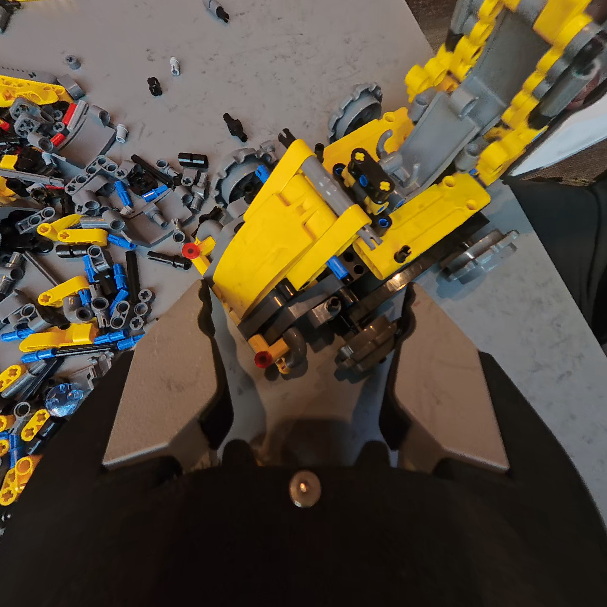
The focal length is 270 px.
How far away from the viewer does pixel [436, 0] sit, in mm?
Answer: Estimated at 1191 millimeters.
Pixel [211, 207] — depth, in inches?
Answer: Close to 6.6 inches.
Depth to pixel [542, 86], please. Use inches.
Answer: 3.3 inches from the camera.
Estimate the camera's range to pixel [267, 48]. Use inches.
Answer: Maybe 7.9 inches.
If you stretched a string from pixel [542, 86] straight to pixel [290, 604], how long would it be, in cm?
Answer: approx 14.6 centimeters
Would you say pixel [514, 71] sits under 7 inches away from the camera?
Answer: yep
